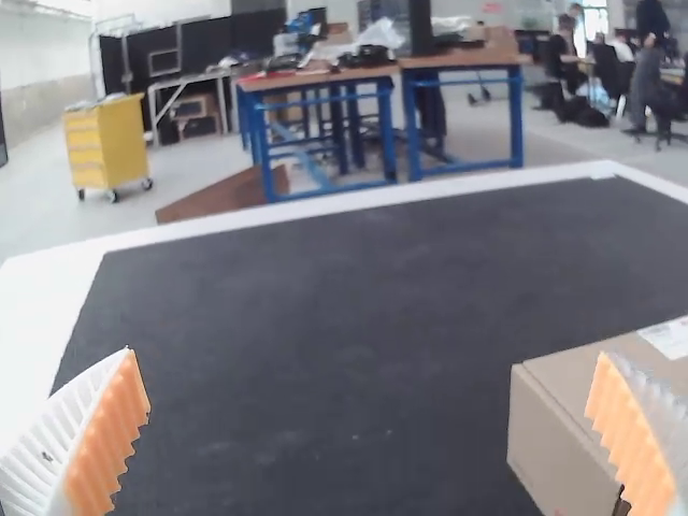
At what distance from the camera does the point at <398, 62> appear (cm)? Answer in JSON.
=> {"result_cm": 295}
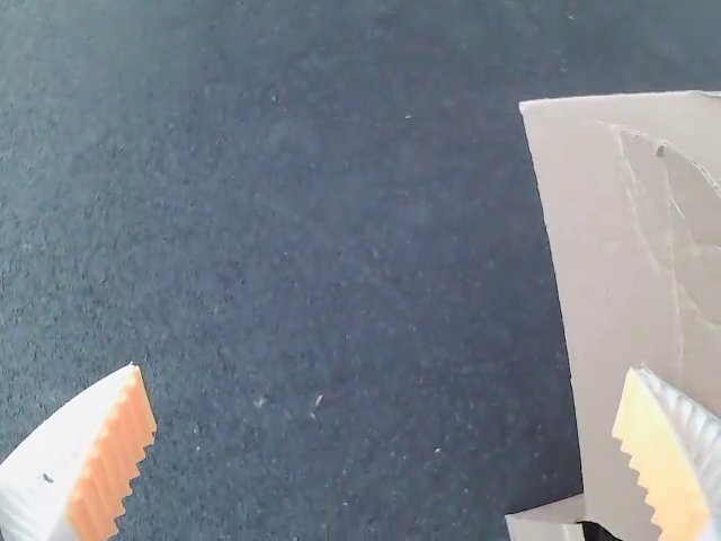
At what distance from the camera does the point at <210, 156> appear (cm)? Answer in JSON.
=> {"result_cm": 31}
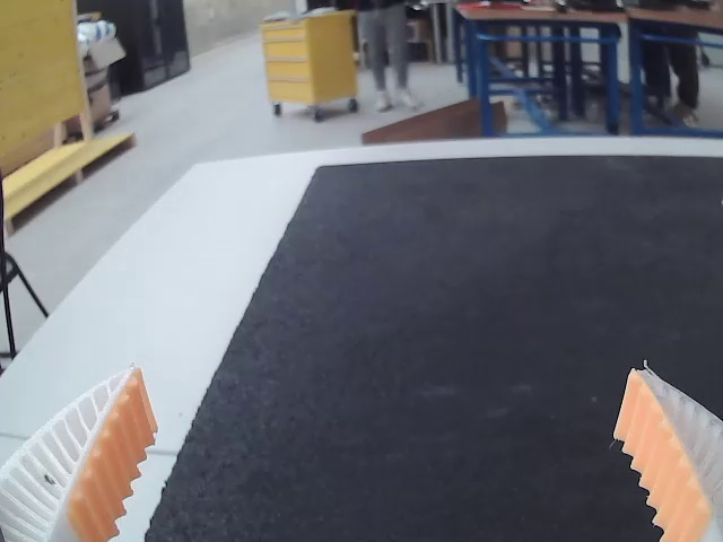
At what distance from the camera does the point at <97, 165> appear (cm)? Answer in JSON.
=> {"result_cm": 417}
